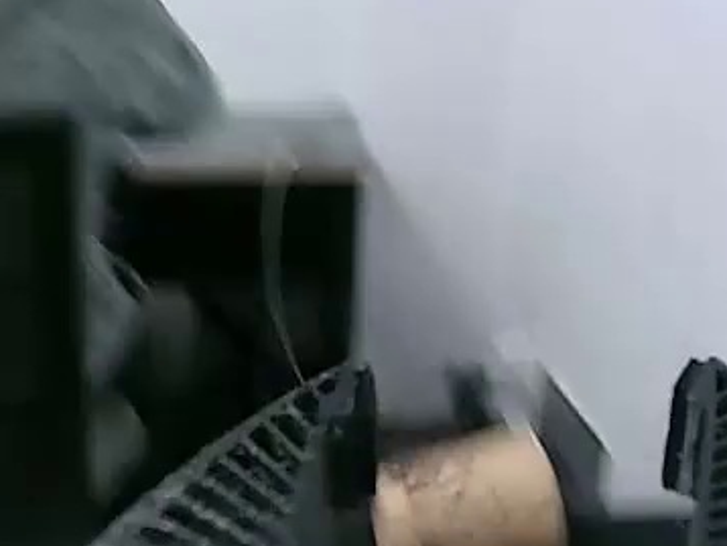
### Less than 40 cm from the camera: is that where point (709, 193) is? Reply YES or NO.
NO.

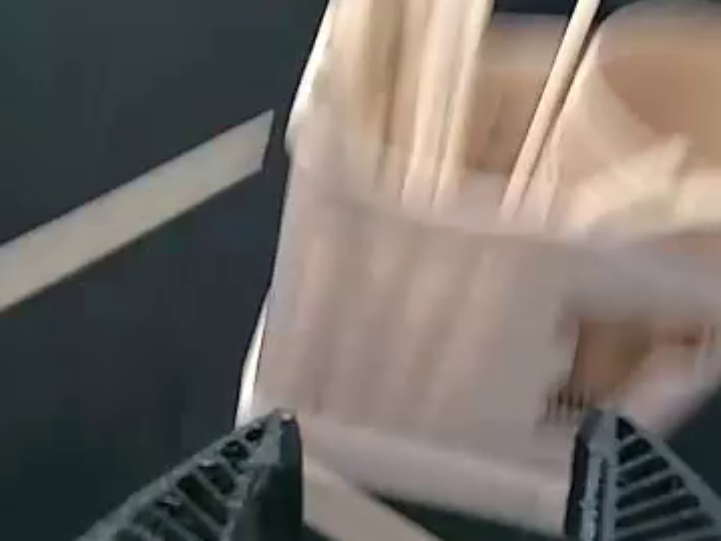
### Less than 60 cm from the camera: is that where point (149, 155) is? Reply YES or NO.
YES.

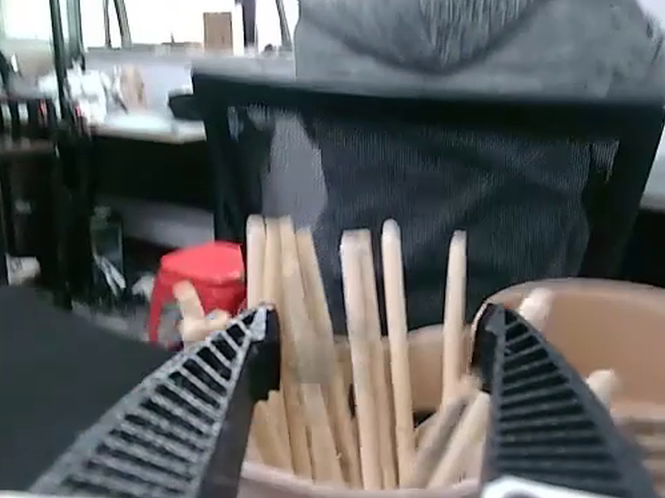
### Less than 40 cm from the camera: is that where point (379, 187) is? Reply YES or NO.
NO.

